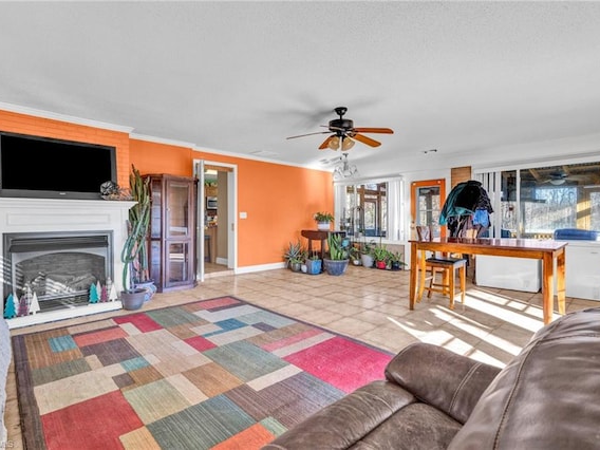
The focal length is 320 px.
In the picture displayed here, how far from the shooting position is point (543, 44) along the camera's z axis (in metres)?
2.34

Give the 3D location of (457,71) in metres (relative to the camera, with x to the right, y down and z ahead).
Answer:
(1.40, -1.36, 2.79)

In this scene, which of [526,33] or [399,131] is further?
[399,131]

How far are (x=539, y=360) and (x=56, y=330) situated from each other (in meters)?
4.17

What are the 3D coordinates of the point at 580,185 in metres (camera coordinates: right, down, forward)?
(4.49, -0.63, 5.01)

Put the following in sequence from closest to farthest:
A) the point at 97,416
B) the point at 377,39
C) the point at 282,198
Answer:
the point at 97,416
the point at 377,39
the point at 282,198

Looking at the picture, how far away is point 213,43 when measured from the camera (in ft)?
7.93

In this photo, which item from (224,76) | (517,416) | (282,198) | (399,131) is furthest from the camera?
(282,198)

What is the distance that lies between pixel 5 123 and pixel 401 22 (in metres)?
4.38

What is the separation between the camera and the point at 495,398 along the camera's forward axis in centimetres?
59

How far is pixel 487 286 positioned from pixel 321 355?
401cm

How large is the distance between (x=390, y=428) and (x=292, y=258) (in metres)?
6.03

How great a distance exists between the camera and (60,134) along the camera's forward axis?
4094mm

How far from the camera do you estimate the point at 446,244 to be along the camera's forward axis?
11.9 ft

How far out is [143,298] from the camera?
13.6 feet

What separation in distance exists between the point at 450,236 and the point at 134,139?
513 centimetres

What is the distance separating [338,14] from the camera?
206 cm

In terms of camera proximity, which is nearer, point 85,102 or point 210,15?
point 210,15

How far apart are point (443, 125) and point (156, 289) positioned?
4.85 meters

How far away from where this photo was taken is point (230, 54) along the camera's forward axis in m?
2.56

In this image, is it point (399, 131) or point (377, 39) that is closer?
point (377, 39)

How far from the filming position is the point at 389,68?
2754 millimetres

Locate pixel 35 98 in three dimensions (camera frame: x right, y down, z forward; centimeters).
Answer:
(-287, -137, 353)
